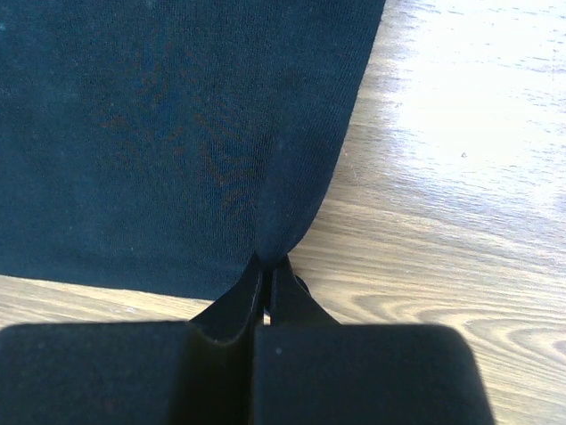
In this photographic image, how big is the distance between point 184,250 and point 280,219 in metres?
0.049

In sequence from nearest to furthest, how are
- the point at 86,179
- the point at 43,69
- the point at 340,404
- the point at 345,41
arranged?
the point at 340,404 → the point at 345,41 → the point at 43,69 → the point at 86,179

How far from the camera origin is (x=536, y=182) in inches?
4.43

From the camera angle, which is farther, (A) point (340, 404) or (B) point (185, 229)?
(B) point (185, 229)

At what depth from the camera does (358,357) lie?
3.2cm

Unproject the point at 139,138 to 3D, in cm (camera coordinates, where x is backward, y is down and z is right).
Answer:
(-12.7, -2.7, -5.2)

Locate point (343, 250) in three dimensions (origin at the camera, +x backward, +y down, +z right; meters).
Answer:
(-0.143, 0.016, 0.025)

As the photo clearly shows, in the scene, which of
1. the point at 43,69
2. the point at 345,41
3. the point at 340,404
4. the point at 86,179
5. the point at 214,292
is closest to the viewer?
the point at 340,404

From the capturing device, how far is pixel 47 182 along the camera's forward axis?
0.475 feet

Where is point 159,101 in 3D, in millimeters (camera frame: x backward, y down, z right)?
(-117, -37, -41)

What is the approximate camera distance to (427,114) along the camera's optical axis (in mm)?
106

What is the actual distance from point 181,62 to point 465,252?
0.121 m

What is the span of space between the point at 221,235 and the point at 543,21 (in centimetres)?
12.1

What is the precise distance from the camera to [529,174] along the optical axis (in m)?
0.111

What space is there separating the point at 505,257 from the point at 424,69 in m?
0.080

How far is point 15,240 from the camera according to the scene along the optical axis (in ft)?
0.546

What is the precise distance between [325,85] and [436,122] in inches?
1.41

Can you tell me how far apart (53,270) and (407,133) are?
0.178 meters

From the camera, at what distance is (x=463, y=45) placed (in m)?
0.094

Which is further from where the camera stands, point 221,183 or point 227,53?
point 221,183

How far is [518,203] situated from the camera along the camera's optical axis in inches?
4.64

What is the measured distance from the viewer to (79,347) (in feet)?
0.108

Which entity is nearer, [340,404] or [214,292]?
[340,404]
